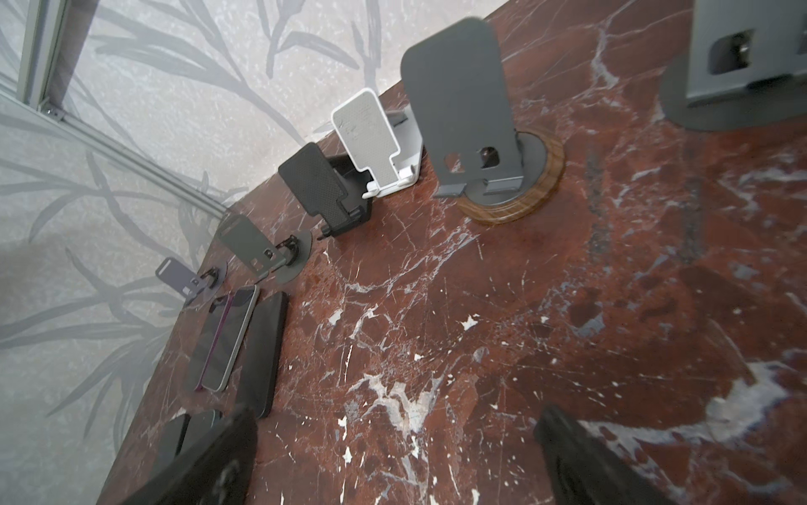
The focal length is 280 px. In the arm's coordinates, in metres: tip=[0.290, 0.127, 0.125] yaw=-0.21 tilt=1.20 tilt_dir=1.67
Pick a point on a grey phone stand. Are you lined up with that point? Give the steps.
Grey phone stand: pixel (267, 258)
Spot straight below the gripper: (510, 441)
Offset right in the picture ≈ -0.260 m
Offset up in the picture ≈ 0.207 m
Picture right, in the arm's axes = (cos(yaw), sin(yaw)) = (cos(-0.21), sin(-0.21)) = (0.978, -0.208)
Picture up, in the arm's axes = (-sin(yaw), cos(yaw)) = (0.208, 0.978)
Move = offset right × picture right + offset up × picture up = -0.260 × (0.978, -0.208) + 0.207 × (0.208, 0.978) = (-0.211, 0.257) m
Goal = tip + move = (0.290, 0.127) + (-0.211, 0.257) = (0.079, 0.384) m
Length of the move = √((-0.211)² + 0.257²) = 0.333 m
Lined up (within 0.02 m)? 0.333 ≥ 0.02, so no
